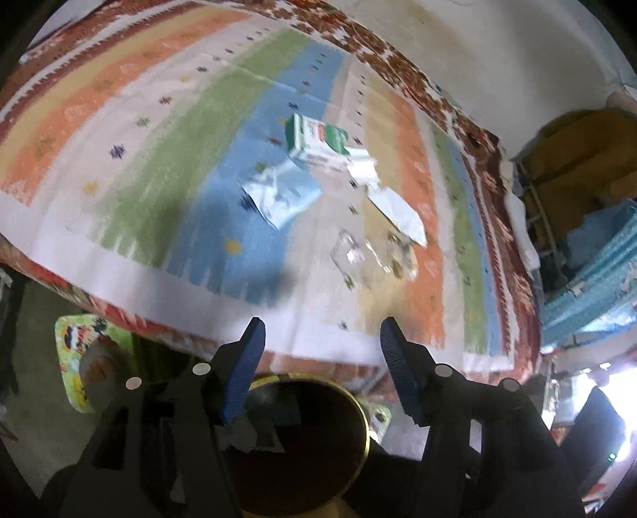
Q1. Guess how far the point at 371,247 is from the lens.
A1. It's 34.7 centimetres away.

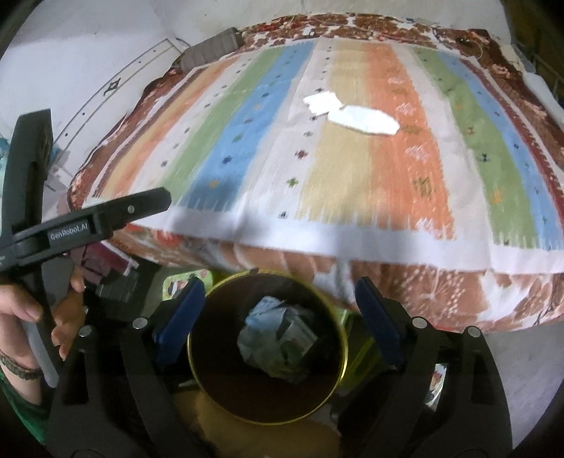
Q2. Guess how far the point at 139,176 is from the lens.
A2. It's 45.6 centimetres away.

